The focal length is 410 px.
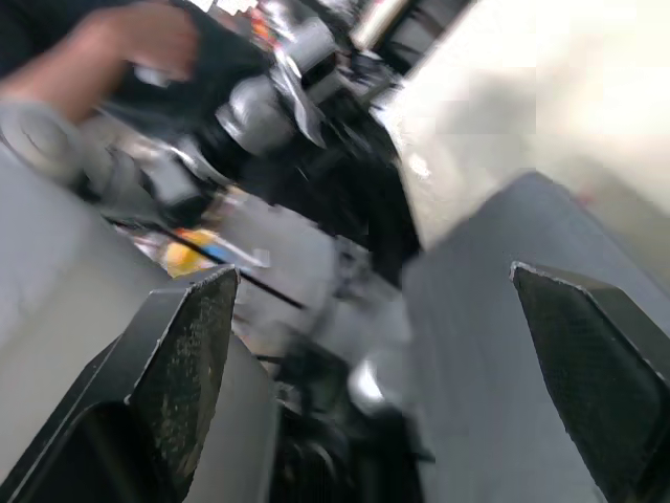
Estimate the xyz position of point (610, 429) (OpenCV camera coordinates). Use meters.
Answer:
(0.045, 0.029, 0.067)

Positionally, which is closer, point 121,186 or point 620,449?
point 620,449

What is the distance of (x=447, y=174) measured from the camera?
0.401 meters

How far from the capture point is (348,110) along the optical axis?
1.219 ft

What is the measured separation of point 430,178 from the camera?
1.389 feet

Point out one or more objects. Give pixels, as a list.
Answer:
- case lid (503, 315)

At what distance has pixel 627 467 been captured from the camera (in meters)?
0.063

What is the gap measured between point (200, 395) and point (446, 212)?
32.8 centimetres

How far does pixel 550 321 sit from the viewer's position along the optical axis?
8.6cm

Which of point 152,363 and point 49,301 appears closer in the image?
point 152,363

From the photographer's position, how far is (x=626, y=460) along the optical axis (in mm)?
63

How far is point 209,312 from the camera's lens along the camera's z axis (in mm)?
82

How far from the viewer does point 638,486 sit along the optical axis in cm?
6.2

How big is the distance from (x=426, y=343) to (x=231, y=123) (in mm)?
273

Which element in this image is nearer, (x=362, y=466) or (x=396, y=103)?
(x=362, y=466)

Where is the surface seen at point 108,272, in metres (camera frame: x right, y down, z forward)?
(-0.145, 0.014, 0.259)

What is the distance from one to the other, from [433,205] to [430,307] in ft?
0.437

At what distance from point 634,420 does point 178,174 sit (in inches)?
16.34
